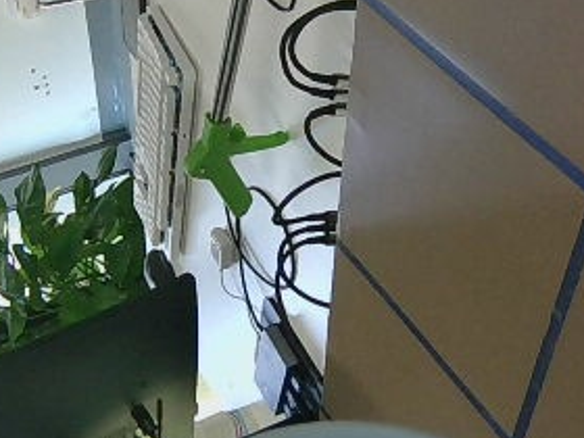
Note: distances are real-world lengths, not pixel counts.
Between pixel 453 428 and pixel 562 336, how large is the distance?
0.640ft

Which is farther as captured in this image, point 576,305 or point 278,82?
point 278,82

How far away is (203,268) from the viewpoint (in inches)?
56.58

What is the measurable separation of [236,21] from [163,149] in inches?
19.38

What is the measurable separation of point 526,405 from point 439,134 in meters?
0.194

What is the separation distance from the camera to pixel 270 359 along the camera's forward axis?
1.222 metres

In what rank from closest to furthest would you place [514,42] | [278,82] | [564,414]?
[514,42] < [564,414] < [278,82]

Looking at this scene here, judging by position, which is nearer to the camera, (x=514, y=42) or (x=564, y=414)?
(x=514, y=42)

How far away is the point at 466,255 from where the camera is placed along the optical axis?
0.662m

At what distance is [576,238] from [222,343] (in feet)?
3.151

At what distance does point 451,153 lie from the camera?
636 mm

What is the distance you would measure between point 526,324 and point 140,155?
3.038 ft

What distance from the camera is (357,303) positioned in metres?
0.843

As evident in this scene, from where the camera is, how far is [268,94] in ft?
3.321

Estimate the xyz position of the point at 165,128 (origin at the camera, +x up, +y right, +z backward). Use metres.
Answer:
(0.122, -0.170, -1.293)

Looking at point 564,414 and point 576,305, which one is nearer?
point 576,305

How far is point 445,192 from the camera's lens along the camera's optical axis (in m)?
0.657

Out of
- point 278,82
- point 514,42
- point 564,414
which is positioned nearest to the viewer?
point 514,42

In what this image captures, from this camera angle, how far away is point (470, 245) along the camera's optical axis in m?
0.653

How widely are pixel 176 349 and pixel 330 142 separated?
13.14 inches

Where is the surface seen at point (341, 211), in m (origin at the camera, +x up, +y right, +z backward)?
(0.006, 0.041, -0.811)

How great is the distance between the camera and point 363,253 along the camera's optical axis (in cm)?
79.7

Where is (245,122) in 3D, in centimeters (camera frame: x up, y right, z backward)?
(11.0, -5.3, -109.5)
